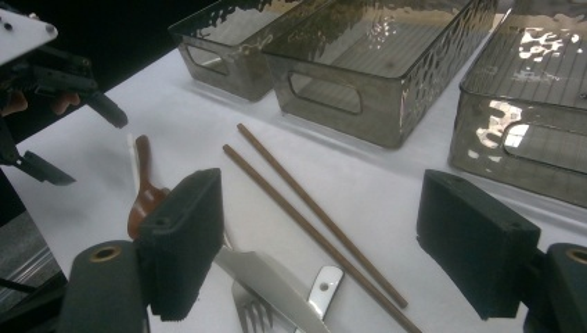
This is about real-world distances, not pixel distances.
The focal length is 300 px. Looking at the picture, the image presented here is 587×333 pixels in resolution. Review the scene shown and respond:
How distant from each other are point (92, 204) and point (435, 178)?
34.9cm

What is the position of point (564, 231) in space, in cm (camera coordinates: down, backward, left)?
(4.3, -19.9, -18.1)

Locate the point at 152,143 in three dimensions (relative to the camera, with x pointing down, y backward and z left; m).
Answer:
(-0.028, -0.372, 0.174)

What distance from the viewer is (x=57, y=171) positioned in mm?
263

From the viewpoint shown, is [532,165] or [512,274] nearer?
[512,274]

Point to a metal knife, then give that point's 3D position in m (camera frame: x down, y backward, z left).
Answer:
(269, 276), at (0.077, -0.210, 0.017)

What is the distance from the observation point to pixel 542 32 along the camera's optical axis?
351 millimetres

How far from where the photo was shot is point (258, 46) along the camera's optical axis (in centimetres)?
34.7

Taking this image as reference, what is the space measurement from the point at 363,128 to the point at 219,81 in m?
0.221

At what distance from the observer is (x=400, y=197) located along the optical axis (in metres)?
0.244

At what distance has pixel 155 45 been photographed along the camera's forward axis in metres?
0.792

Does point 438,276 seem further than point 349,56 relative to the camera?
No

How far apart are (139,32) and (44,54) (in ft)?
1.849

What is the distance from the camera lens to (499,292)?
0.068 m

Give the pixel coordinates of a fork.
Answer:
(252, 311)

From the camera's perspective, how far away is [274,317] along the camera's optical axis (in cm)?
20.0

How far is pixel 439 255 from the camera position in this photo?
8.8 cm

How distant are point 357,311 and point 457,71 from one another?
27.5 centimetres

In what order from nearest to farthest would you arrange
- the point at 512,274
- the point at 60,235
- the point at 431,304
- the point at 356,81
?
the point at 512,274
the point at 431,304
the point at 356,81
the point at 60,235
